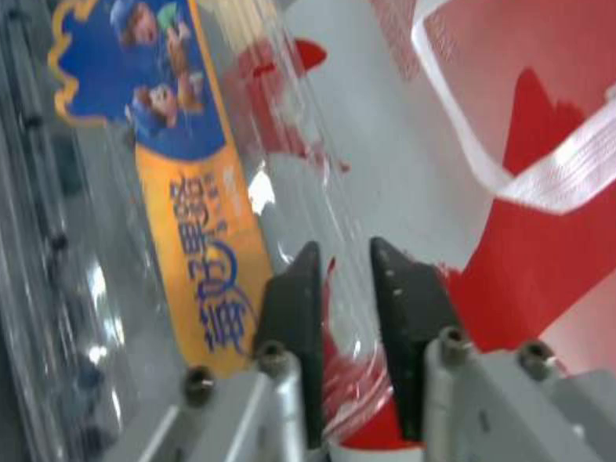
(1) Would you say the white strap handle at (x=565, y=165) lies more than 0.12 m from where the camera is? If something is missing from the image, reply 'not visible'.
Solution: yes
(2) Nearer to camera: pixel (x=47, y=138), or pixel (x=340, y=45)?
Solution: pixel (x=47, y=138)
